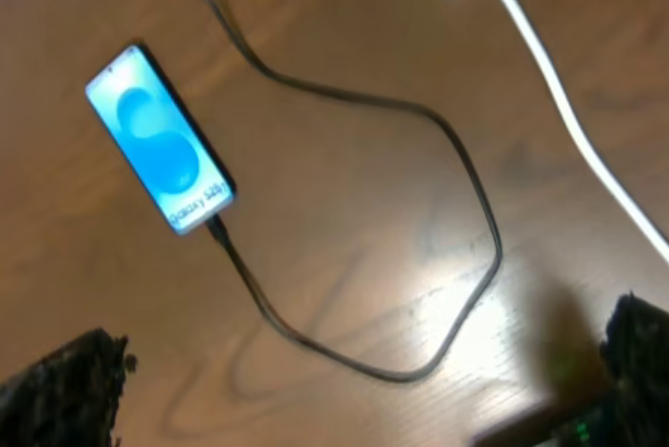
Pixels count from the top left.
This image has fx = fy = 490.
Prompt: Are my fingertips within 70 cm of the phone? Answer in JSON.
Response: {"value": true}

